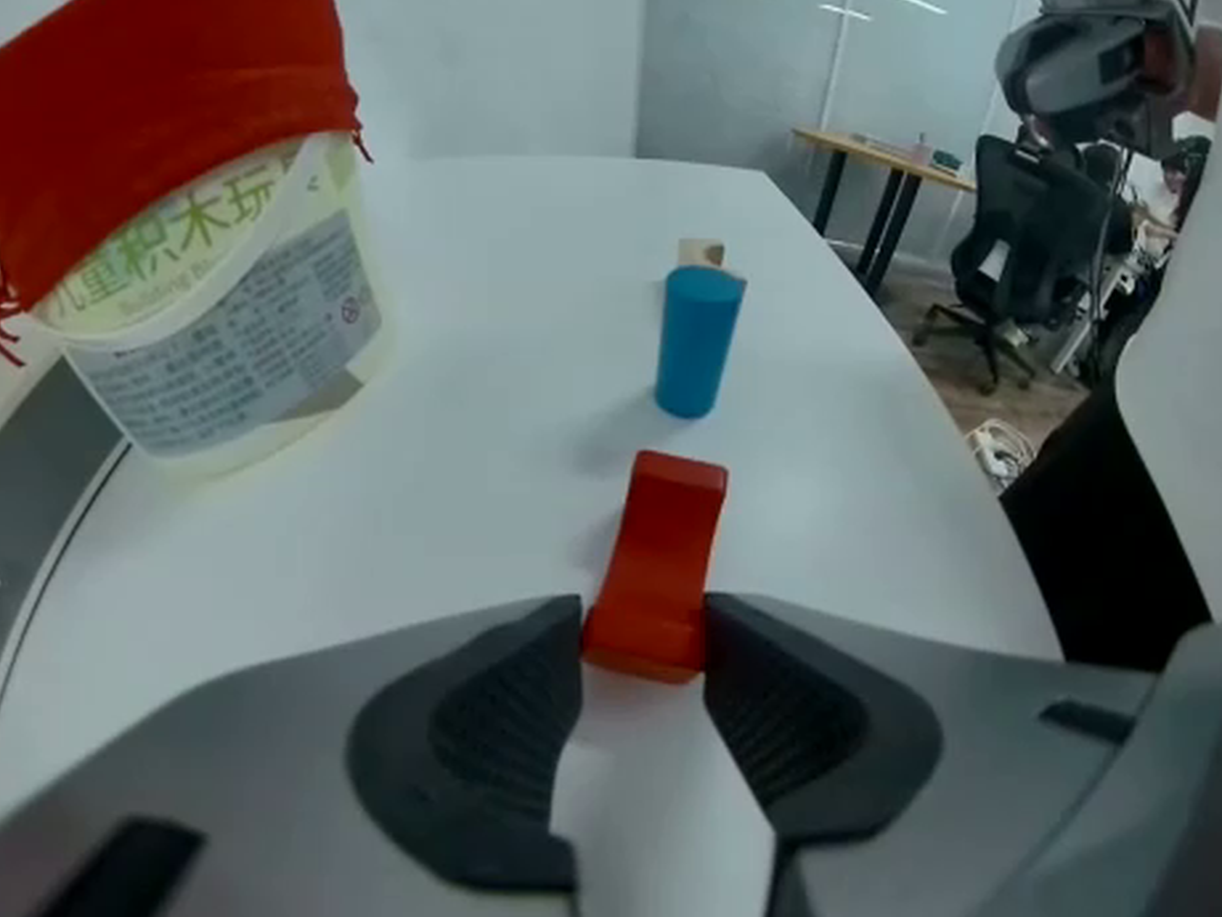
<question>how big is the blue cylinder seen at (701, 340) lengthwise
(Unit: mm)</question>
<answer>61 mm</answer>
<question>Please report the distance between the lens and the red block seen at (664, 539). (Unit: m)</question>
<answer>0.121 m</answer>
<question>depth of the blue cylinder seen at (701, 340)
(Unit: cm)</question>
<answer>14.5 cm</answer>
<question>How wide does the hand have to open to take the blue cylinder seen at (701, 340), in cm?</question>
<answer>2.8 cm</answer>
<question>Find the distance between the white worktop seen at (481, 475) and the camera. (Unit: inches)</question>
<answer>5.8 in</answer>
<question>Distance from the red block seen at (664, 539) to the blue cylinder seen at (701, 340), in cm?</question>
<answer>7.2 cm</answer>
